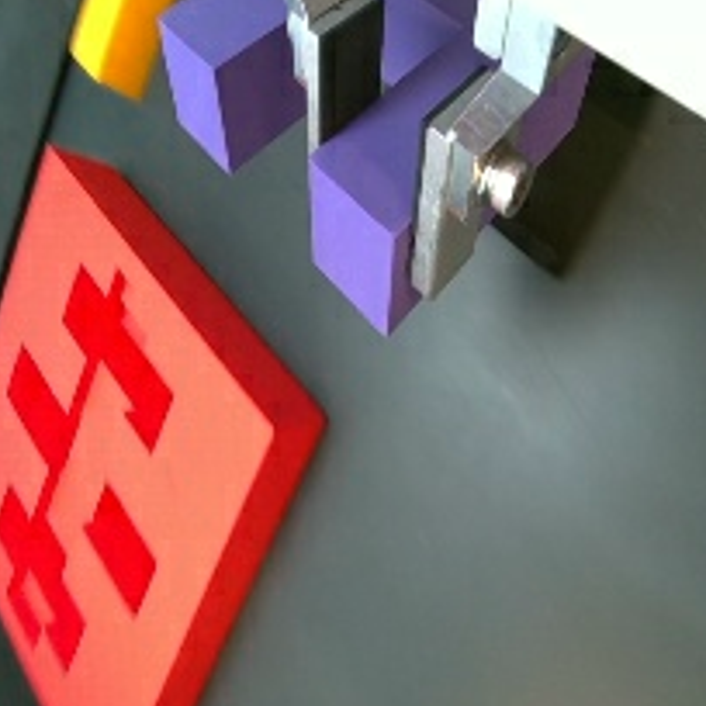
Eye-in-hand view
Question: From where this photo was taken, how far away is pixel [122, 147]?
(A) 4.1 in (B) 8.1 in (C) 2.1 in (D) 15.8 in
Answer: (D)

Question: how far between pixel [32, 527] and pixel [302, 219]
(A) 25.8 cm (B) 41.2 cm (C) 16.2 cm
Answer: (A)

